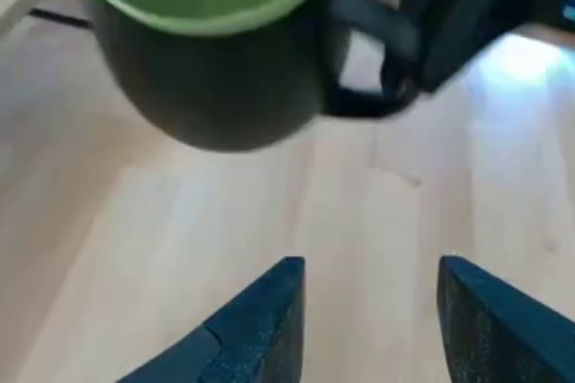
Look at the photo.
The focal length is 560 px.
**If the photo were rotated 180 degrees, would the green-inside mug be to the left or right of the handle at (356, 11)?**
right

**To keep the green-inside mug from colliding with the handle, which sideways direction in the image should it not be moved, right or left?**
right

